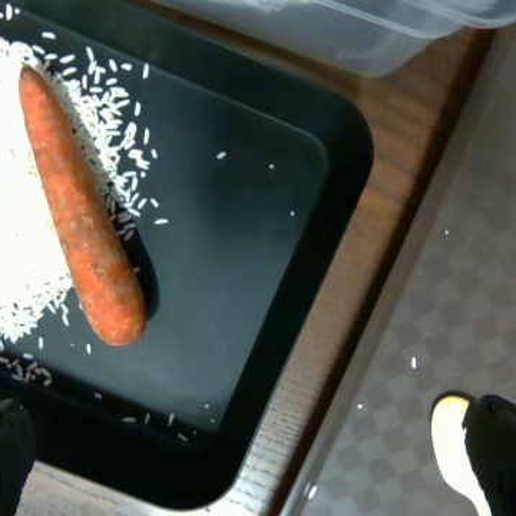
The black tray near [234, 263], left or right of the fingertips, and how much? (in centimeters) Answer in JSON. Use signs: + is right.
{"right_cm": -0.5}
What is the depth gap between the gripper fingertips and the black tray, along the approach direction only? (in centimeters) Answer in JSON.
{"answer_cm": 13.2}
